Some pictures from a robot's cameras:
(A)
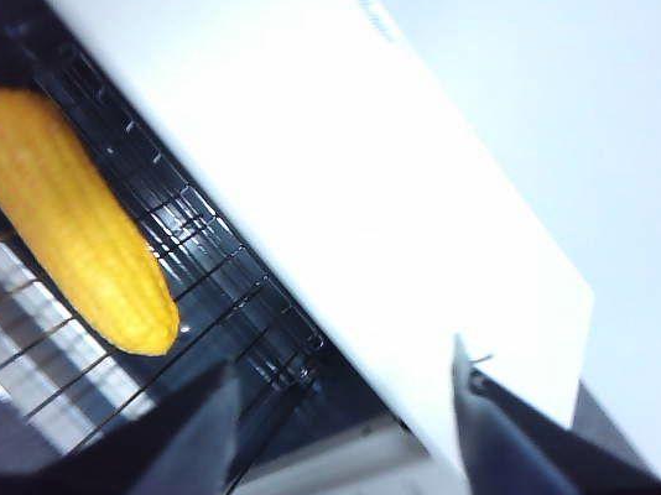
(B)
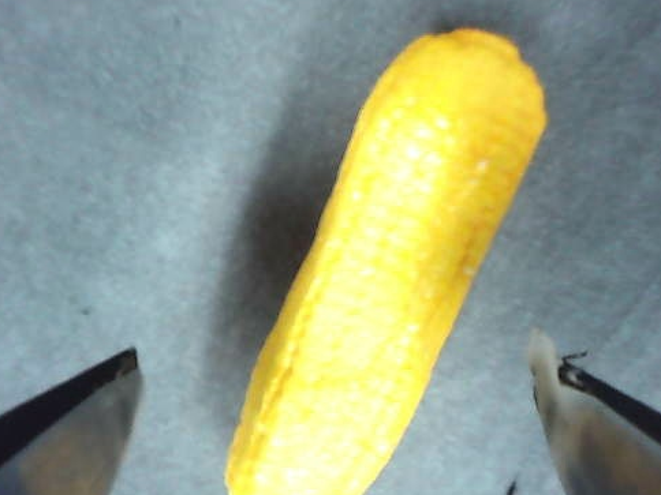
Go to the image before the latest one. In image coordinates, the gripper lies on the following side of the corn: right.
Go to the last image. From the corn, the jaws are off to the left as seen in the photo.
